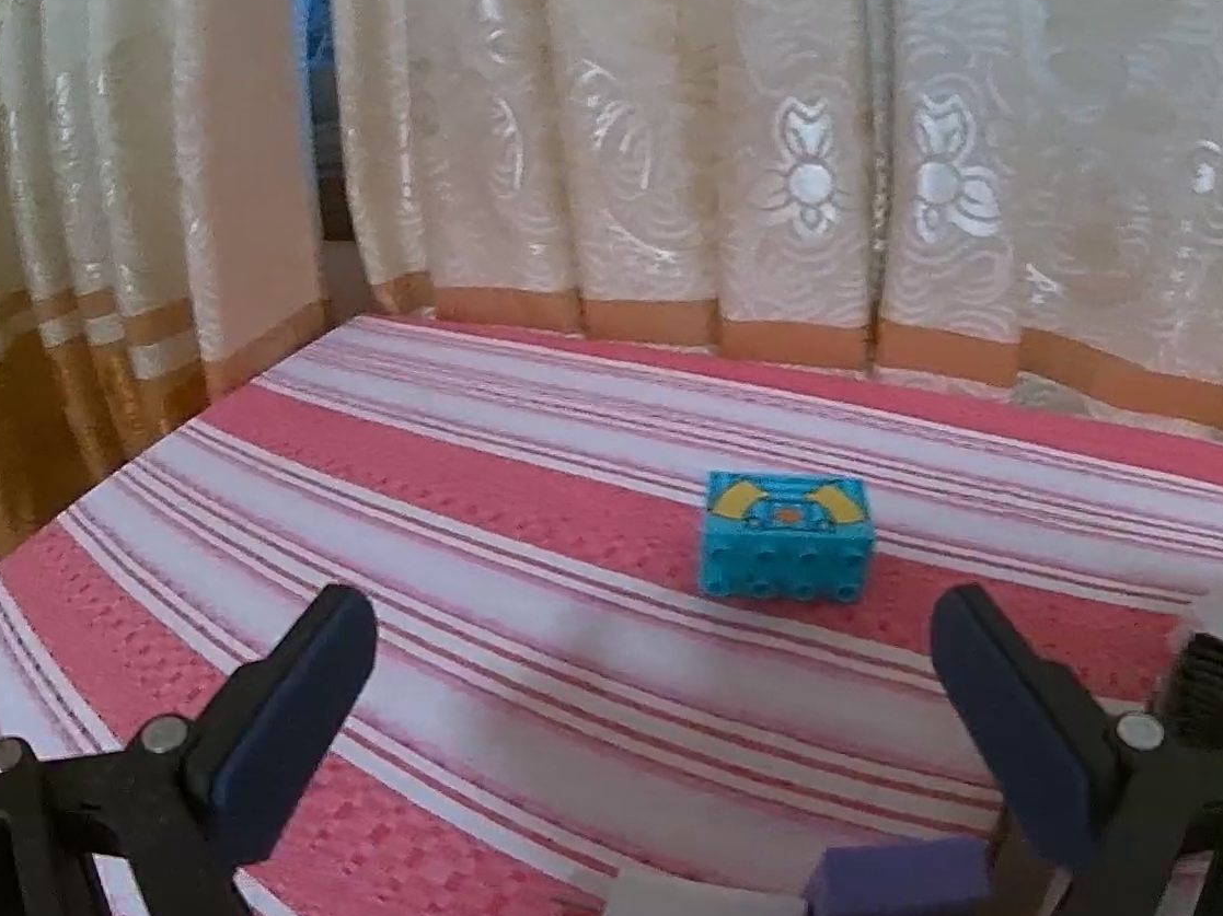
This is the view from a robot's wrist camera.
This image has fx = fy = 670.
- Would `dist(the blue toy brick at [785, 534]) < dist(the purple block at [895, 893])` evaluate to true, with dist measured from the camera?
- No.
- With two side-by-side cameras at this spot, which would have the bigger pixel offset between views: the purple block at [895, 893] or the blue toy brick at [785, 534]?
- The purple block.
